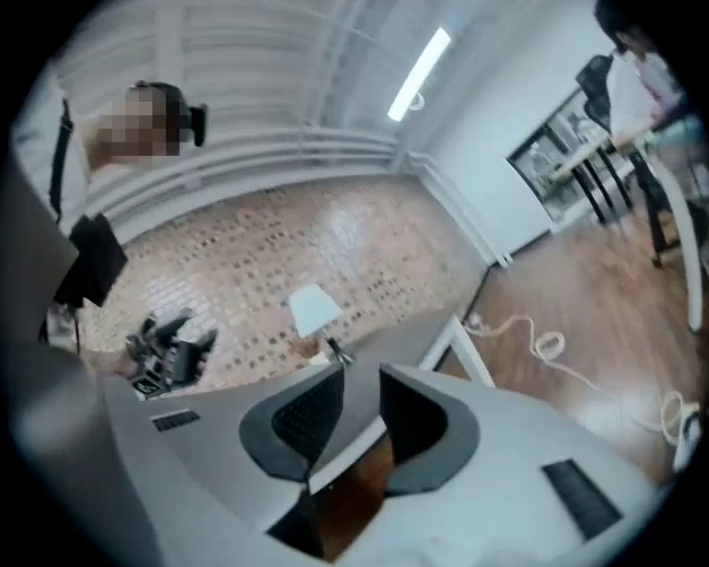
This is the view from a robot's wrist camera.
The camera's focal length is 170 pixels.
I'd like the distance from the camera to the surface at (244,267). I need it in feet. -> 3.7
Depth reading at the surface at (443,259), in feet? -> 6.9
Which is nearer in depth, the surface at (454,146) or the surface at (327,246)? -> surface at (327,246)
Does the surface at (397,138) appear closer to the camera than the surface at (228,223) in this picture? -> no
